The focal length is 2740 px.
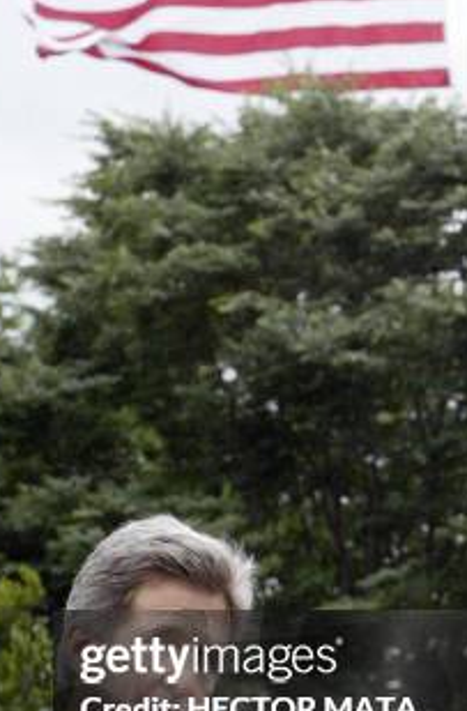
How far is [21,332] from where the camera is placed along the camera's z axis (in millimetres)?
27823

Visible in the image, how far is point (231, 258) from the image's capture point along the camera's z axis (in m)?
25.0

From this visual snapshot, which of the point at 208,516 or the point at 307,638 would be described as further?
the point at 208,516

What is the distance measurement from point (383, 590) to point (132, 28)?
5581mm

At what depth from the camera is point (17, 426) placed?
26.4m

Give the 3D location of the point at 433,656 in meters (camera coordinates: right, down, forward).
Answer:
(0.20, 0.30, 2.73)

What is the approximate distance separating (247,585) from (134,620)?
0.16m

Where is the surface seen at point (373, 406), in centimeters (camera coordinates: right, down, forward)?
(129, 46, 2519)

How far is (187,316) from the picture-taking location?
2565cm

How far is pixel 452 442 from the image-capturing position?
81.4 feet

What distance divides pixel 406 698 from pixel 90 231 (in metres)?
24.5

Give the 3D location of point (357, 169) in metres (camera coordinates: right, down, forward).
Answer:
(1.14, -1.71, 25.23)

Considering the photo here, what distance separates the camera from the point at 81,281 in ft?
86.9

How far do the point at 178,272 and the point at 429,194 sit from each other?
2.42m

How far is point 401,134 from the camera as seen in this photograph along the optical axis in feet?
82.3

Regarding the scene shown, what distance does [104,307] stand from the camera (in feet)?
87.1

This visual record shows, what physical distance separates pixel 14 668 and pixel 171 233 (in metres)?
6.15

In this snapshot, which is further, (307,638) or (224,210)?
(224,210)

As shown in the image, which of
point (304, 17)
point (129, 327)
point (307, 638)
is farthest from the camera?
point (129, 327)

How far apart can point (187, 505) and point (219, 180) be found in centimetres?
331

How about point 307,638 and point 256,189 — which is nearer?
point 307,638

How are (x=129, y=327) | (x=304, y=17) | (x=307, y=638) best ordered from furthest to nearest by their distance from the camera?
(x=129, y=327) > (x=304, y=17) > (x=307, y=638)

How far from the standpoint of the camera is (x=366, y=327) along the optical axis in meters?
24.1
